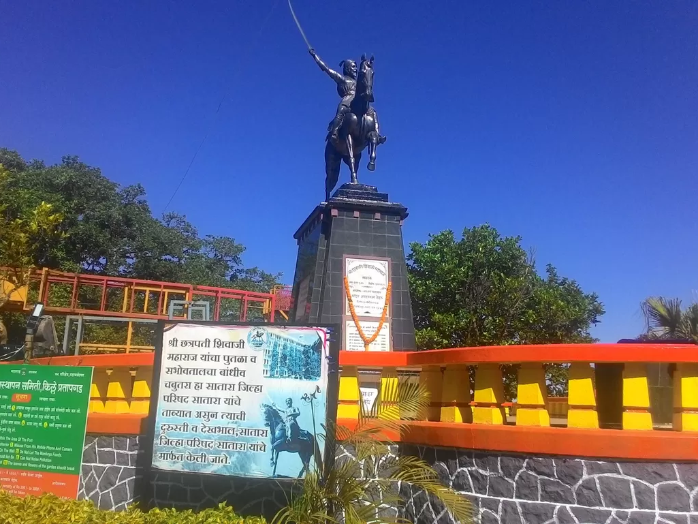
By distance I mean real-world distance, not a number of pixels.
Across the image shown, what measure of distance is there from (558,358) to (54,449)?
4564 millimetres

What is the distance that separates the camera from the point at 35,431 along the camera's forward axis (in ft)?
19.1

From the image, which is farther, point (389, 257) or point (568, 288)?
point (568, 288)

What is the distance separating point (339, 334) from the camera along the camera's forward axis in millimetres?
5199

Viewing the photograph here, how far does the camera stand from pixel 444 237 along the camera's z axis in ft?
83.5

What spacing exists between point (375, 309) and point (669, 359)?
5.38m

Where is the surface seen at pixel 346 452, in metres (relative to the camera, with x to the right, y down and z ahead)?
(-0.02, 1.73, 5.61)

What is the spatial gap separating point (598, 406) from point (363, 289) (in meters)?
4.61

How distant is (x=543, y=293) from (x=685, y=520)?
18430mm

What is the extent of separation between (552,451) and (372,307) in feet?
16.6

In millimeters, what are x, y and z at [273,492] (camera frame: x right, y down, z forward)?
(-684, 2091, 5561)

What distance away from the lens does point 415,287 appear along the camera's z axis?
953 inches

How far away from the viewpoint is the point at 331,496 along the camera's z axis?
4453 mm

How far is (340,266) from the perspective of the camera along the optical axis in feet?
31.3

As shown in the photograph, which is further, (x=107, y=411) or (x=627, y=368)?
(x=107, y=411)

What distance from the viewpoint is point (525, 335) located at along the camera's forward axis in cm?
2139

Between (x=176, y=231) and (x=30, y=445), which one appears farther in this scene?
(x=176, y=231)

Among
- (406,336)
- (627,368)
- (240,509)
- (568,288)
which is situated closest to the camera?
(627,368)

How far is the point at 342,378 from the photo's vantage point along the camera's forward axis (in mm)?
5801

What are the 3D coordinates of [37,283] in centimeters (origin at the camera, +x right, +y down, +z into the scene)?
(-755, 53, 1489)

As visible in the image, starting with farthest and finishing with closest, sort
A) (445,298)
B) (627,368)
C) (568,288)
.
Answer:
(568,288), (445,298), (627,368)

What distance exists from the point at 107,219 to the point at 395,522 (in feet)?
78.6

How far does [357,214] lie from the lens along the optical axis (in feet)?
32.6
